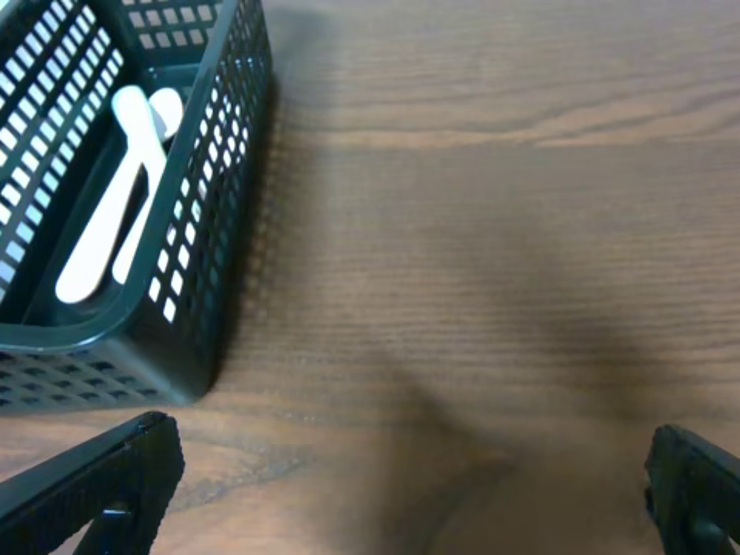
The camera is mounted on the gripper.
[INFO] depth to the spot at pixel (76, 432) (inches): 8.9
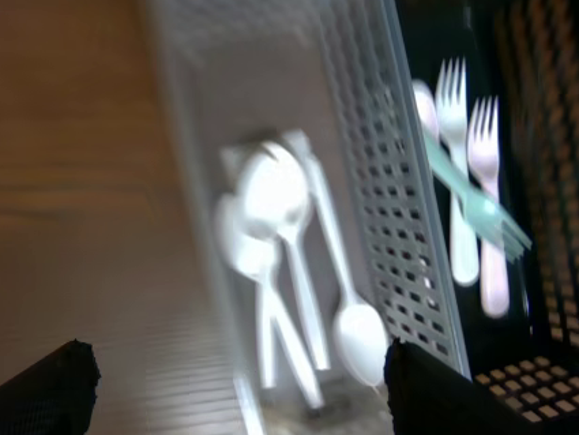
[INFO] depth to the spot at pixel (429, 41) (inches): 13.4
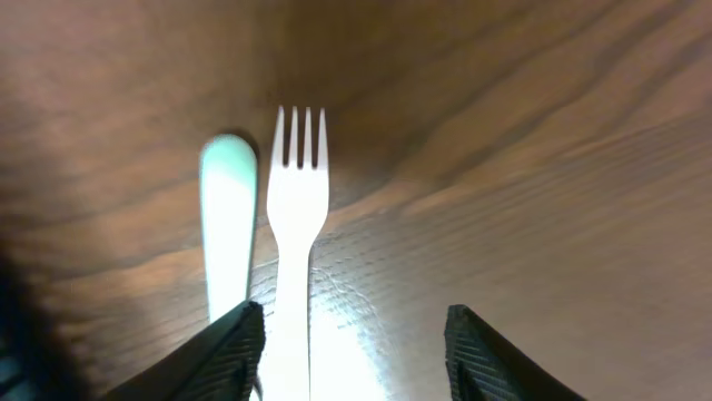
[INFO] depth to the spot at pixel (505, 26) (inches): 6.0
